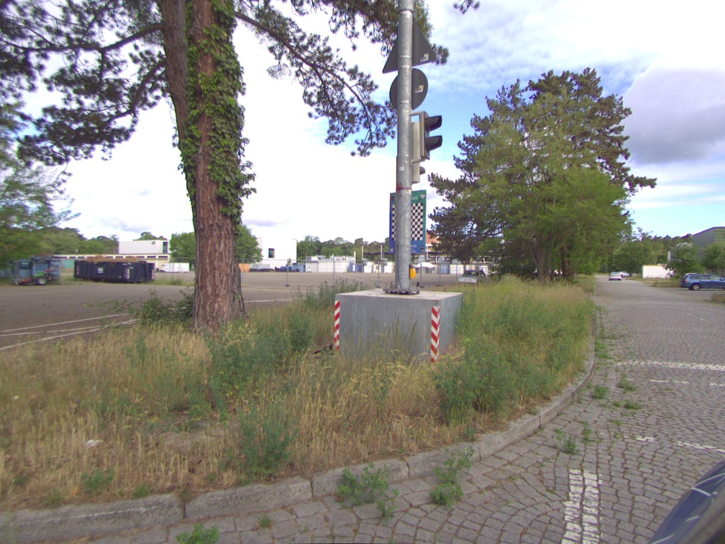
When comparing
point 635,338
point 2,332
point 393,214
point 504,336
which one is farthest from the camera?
point 635,338

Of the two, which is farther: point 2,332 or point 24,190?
point 24,190

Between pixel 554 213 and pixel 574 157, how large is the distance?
4.19 m

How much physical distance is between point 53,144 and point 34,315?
4.26 meters

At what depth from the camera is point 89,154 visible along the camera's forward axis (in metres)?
12.3

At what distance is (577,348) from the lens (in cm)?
768

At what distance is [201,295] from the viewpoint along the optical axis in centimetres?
714

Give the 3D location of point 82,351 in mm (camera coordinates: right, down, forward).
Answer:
(-4018, 1091, 6308)

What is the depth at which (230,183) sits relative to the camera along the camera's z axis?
278 inches

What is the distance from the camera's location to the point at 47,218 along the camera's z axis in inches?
998

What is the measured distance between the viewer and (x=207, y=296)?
712 cm

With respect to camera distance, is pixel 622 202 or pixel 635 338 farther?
pixel 622 202

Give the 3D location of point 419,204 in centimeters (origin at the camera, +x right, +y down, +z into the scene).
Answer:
(78, -90, 623)

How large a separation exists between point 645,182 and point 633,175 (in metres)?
1.22

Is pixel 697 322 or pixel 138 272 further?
pixel 138 272

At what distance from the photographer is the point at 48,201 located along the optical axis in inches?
953

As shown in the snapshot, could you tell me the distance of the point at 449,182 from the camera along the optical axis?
44.5 m

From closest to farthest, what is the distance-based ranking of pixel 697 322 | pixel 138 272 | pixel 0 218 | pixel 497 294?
1. pixel 697 322
2. pixel 497 294
3. pixel 0 218
4. pixel 138 272

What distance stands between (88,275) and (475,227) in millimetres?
35279

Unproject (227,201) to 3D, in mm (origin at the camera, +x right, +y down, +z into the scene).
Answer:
(-2158, -1090, 7090)

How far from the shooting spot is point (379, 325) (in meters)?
5.66

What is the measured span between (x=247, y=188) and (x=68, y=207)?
2242cm

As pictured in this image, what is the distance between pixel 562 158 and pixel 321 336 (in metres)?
29.7
